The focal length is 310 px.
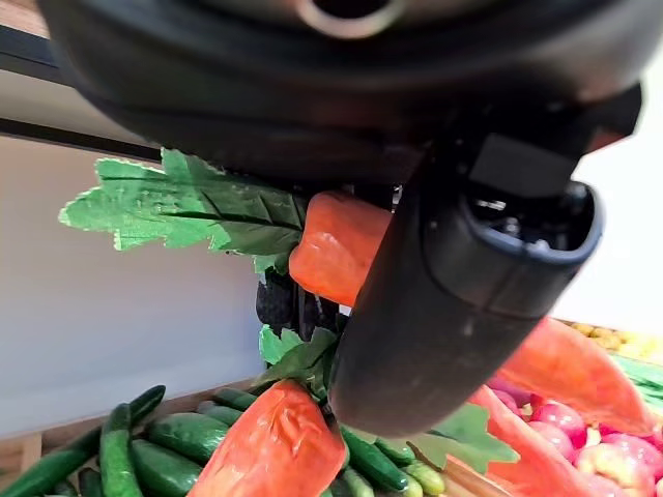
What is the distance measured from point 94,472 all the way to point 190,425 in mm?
99

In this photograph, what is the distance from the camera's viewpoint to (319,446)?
0.284ft

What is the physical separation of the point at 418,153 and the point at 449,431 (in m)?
0.079

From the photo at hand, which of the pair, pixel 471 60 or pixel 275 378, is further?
pixel 275 378

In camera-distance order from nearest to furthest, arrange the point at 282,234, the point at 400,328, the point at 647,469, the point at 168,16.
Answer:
the point at 168,16 → the point at 400,328 → the point at 282,234 → the point at 647,469

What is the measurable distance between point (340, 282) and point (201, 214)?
0.138 ft

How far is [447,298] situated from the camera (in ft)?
0.180

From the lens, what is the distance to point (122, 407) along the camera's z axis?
404 millimetres

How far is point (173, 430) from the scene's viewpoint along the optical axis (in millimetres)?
369

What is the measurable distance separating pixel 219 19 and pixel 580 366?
3.75 inches

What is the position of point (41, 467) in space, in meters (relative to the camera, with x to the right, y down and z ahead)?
(-0.310, 0.207, 0.309)

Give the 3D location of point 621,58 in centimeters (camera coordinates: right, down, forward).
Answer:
(3.7, -2.8, 4.2)

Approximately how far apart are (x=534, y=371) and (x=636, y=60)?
6.0cm

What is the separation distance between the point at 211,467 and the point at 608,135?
119 millimetres

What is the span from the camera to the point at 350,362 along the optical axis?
0.075 metres

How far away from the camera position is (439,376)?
2.52 inches

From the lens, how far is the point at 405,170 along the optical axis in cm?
7.1

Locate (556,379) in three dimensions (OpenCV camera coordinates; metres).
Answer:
(0.048, 0.027, 0.073)

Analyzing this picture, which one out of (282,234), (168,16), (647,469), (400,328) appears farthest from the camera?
(647,469)

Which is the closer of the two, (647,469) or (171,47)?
(171,47)

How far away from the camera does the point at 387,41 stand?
0.137ft

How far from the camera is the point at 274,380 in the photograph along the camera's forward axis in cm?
10.8
